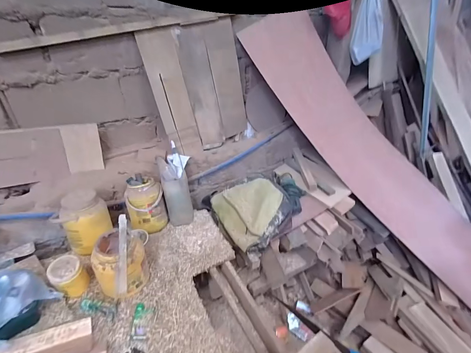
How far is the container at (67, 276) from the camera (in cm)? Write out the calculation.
Endpoints: (53, 260), (85, 291)
Actual size ≈ 14.6 cm
Apparent size = √((85 - 53)² + (291 - 260)²) = 45 px
Focal length ≈ 260 px
Depth = focal length · actual size / apparent size = 260 · 14.6 / 45 = 84.4 cm
